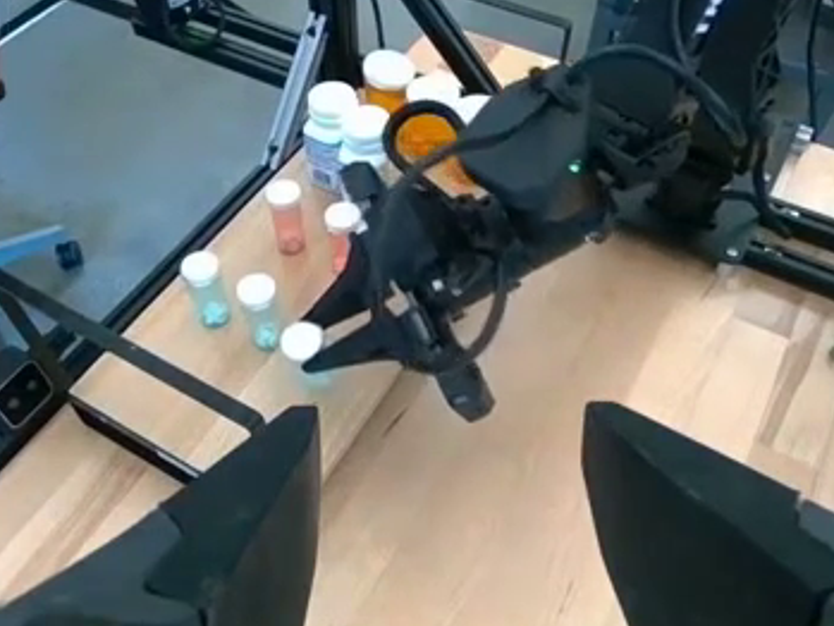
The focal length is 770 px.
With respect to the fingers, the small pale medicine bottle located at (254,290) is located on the left.
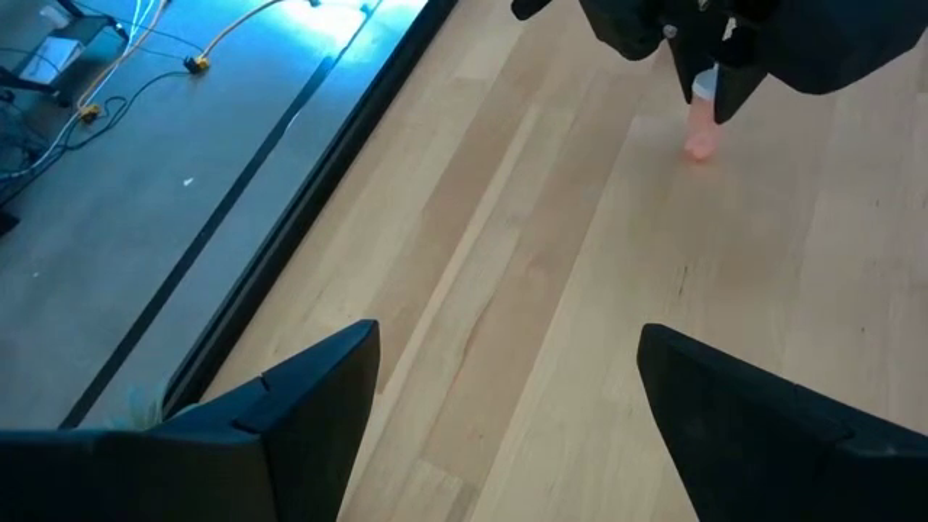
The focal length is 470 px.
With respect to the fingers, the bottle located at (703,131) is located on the right.
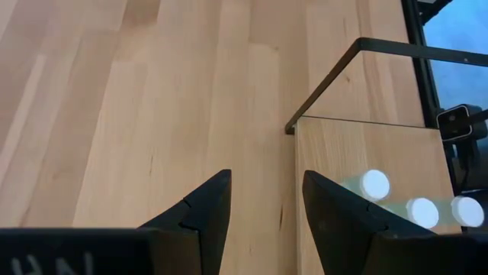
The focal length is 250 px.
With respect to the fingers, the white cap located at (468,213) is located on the right.
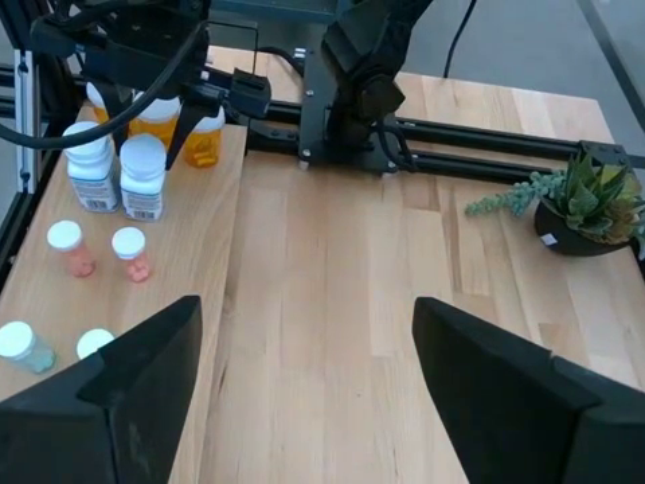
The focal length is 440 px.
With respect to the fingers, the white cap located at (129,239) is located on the left.
